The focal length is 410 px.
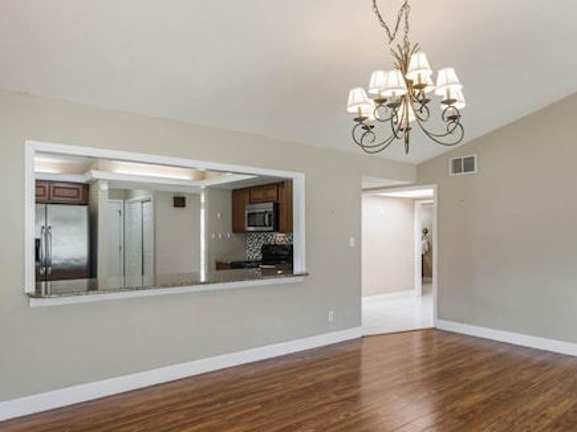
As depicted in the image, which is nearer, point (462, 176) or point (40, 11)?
point (40, 11)

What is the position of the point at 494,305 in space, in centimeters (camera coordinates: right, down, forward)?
(266, 116, 513)

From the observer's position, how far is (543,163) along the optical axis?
15.5 feet

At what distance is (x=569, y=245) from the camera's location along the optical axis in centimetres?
447

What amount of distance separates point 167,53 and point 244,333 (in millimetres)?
2742

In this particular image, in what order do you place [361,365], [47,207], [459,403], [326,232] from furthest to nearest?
[47,207]
[326,232]
[361,365]
[459,403]

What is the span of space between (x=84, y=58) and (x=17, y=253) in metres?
1.50

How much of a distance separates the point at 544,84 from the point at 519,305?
101 inches

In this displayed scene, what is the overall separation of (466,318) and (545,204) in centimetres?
180

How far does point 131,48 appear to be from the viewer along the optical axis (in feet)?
9.77

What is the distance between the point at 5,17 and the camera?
8.41ft

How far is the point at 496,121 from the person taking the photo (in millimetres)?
4956

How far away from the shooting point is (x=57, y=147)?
3338 mm

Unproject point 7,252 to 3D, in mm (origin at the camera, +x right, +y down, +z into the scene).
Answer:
(-2059, 276, 3104)

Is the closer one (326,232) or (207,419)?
(207,419)

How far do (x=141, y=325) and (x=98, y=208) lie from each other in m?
3.39

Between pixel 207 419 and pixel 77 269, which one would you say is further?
pixel 77 269

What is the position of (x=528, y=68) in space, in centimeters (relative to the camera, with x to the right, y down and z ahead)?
(229, -140, 390)

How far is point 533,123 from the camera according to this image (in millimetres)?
4822

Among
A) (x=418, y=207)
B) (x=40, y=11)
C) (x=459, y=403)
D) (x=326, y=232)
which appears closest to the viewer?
(x=40, y=11)

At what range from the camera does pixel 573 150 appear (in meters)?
4.46

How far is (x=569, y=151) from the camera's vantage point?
4493mm

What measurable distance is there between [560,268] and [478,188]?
139 centimetres
